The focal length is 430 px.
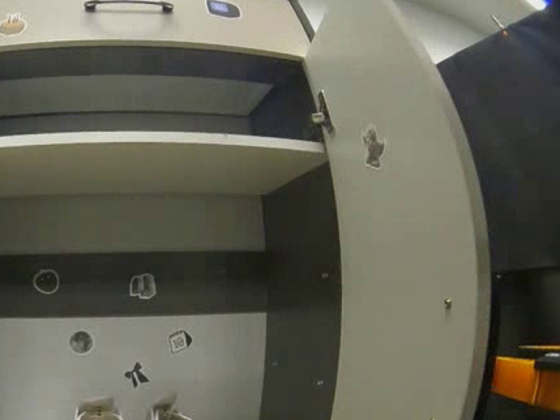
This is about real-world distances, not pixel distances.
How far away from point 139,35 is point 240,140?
0.193 m

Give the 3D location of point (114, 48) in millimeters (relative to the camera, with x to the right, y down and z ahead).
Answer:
(-176, -238, 469)

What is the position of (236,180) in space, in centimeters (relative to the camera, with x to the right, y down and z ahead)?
(-6.4, -4.9, 63.8)

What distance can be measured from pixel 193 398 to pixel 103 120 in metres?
0.574

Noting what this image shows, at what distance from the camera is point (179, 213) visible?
0.702 m

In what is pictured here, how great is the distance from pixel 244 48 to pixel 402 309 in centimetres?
38.7

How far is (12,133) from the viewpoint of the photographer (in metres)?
0.605

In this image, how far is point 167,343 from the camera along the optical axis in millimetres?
642

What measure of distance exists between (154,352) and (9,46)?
0.571m

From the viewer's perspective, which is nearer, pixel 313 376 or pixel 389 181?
pixel 389 181

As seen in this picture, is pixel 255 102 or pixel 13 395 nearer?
pixel 13 395

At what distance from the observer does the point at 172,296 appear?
0.663 metres

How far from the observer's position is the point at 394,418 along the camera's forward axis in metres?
0.382

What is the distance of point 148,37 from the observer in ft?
1.560

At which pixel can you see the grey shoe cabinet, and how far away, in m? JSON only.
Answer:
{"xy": [124, 21], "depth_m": 0.471}

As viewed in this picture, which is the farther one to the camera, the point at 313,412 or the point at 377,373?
the point at 313,412

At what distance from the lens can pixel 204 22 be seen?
1.677 ft

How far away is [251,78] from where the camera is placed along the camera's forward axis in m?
0.609
